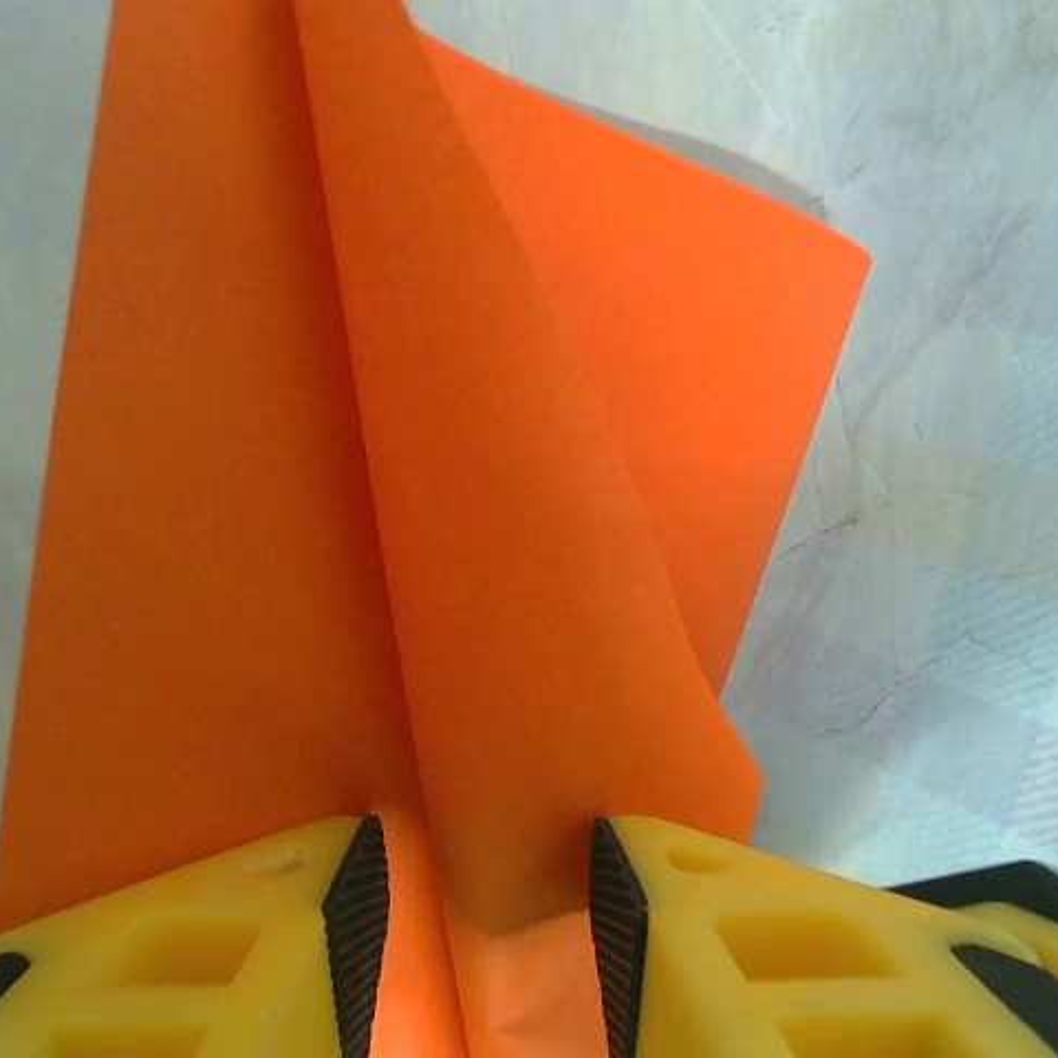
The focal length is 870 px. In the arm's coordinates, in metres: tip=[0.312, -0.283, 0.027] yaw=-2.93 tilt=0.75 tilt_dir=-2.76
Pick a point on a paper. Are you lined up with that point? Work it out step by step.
Paper: pixel (444, 444)
Going straight down, the gripper lands at: (484, 859)
Gap right in the image ≈ -0.004 m
Gap up in the image ≈ 0.047 m
Image right, in the arm's axes = (cos(yaw), sin(yaw)) = (cos(-2.93), sin(-2.93)) = (-0.978, -0.210)
Image up, in the arm's axes = (-sin(yaw), cos(yaw)) = (0.210, -0.978)
Move = gap right · image right + gap up · image up = -0.004 · (-0.978, -0.210) + 0.047 · (0.210, -0.978) = (0.014, -0.045) m
New position = tip + move = (0.312, -0.283) + (0.014, -0.045) = (0.326, -0.328) m
Distance to move = √(0.014² + (-0.045)²) = 0.047 m
Lined up (within 0.02 m)? 0.047 ≥ 0.02, so no
